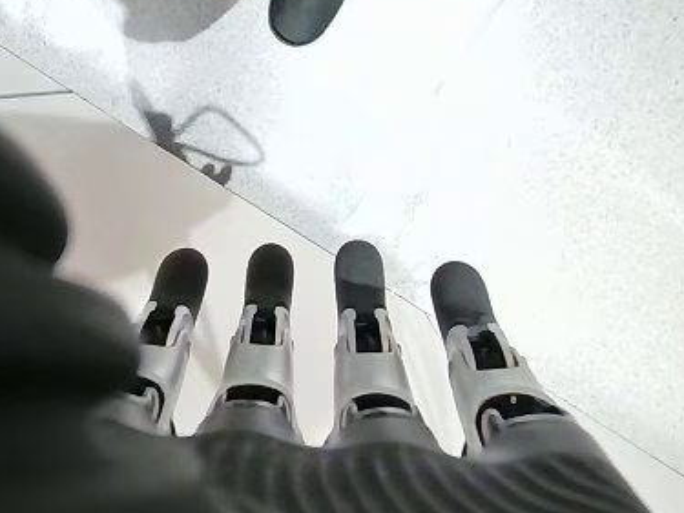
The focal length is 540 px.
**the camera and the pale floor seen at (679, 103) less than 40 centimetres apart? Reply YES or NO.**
NO

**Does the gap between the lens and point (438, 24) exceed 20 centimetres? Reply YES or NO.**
YES

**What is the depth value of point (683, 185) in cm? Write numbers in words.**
sixty-two centimetres

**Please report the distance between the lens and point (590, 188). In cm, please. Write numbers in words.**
sixty-one centimetres

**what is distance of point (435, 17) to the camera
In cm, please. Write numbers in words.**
fifty-five centimetres

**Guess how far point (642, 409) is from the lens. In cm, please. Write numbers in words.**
sixty-nine centimetres

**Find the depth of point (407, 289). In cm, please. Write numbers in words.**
sixty-three centimetres

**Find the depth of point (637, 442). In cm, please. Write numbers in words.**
seventy centimetres

